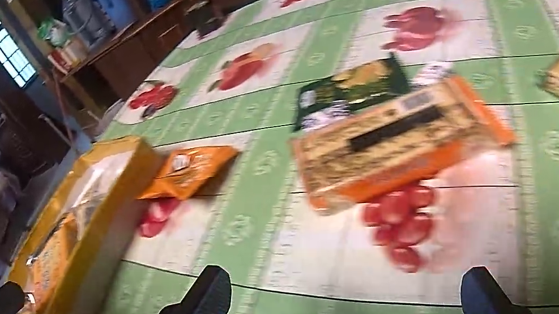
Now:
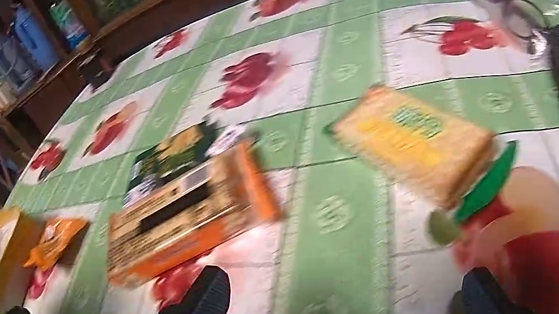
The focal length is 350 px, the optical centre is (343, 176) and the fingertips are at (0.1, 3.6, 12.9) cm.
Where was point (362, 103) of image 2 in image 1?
out of view
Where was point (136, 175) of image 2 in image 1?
[311, 103]
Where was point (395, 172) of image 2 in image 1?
out of view
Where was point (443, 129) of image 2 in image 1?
out of view
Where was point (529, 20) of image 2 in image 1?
out of view
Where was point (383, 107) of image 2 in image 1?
out of view
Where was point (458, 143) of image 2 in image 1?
out of view
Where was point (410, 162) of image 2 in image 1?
out of view
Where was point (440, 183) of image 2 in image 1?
out of view
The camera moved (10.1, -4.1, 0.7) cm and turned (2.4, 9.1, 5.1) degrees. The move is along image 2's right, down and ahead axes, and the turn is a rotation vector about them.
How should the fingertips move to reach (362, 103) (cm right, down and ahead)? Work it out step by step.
Same point in image 1: out of view, so can't triangulate
Depth: about 21.1 cm
Right of the camera = (x - centre x) * depth / focal length = (362 - 343) * 21.1 / 350 = 1.1 cm
Down from the camera = (y - centre y) * depth / focal length = (103 - 176) * 21.1 / 350 = -4.4 cm
From the fingertips = (right, down, depth) - fingertips = (1.1, -4.4, 21.1) - (0.1, 3.6, 12.9) = (1.0, -8.0, 8.2) cm
Between the fingers? no
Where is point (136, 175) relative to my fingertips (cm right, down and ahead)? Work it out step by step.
Same point in image 1: (311, 103)
Lens distortion: too large to triangulate
Depth: about 25.6 cm
Right of the camera: about -17.3 cm
Down from the camera: about -0.1 cm
From the fingertips = (right, down, depth) - fingertips = (-17.3, -0.1, 25.6) - (0.1, 3.6, 12.9) = (-17.4, -3.7, 12.7) cm
Between the fingers? no
